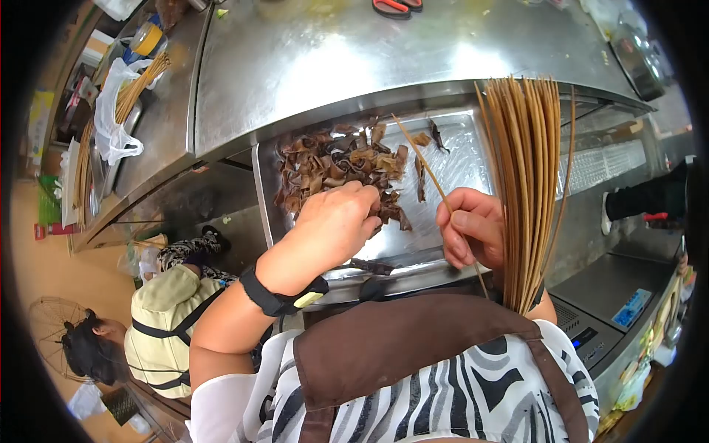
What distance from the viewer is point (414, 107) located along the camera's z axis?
1.094 feet

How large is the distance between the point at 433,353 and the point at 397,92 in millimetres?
347

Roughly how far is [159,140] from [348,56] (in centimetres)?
35.4

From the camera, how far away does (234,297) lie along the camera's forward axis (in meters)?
0.21

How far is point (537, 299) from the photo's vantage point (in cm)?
20.9

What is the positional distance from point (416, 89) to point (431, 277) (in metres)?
0.30

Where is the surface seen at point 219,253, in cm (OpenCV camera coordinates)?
(-70.5, 20.4, 100.4)

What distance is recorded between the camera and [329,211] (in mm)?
233

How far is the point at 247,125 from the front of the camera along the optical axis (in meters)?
0.27

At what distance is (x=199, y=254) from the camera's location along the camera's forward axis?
0.86 metres

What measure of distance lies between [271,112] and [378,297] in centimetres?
27.4

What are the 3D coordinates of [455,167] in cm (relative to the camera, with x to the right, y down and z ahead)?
(15.4, -7.3, 32.7)

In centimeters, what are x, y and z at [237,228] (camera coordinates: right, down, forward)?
(-64.4, 7.7, 111.3)

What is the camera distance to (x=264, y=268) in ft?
0.71

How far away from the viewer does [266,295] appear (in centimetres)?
20.7

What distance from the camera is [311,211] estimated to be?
24.0cm

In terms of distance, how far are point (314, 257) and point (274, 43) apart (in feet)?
1.06

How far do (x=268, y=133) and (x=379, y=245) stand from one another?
417 mm

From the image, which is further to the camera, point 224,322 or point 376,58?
point 376,58
